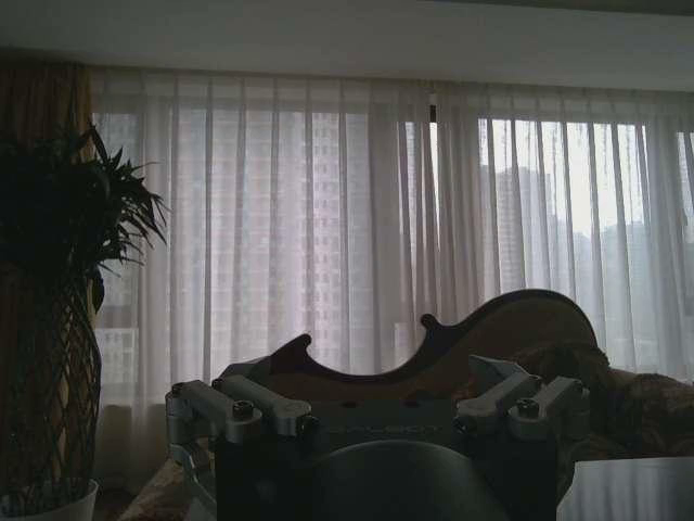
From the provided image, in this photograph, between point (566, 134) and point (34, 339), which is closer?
point (34, 339)

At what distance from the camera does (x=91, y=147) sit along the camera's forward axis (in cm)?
222.8

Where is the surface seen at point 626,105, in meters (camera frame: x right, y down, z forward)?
(1.802, -1.038, 2.736)

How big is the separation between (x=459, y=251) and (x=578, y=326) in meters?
0.819

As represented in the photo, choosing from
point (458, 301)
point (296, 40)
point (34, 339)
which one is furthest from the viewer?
point (458, 301)

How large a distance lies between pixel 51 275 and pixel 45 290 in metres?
0.059

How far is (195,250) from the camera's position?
7.695ft

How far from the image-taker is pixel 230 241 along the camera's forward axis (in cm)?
236.7

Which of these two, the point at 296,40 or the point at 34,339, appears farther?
the point at 296,40

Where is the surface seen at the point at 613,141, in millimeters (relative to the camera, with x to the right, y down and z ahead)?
(1696, -796, 2705)

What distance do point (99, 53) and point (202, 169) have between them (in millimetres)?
712

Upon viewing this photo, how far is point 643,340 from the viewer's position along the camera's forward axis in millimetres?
2618

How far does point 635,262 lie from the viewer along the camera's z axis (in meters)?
2.655

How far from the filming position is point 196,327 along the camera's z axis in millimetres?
2313

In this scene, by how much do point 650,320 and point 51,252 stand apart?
3177 millimetres

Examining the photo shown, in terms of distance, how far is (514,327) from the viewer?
6.095ft

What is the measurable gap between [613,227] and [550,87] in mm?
969

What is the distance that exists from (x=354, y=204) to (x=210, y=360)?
117.5 centimetres

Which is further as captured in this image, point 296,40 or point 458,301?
point 458,301

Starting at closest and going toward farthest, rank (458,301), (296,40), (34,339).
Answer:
(34,339) < (296,40) < (458,301)

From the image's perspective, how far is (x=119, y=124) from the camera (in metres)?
2.363

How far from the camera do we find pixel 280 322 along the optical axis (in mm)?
2366

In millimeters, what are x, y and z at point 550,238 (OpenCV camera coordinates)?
(1242, -171, 2609)
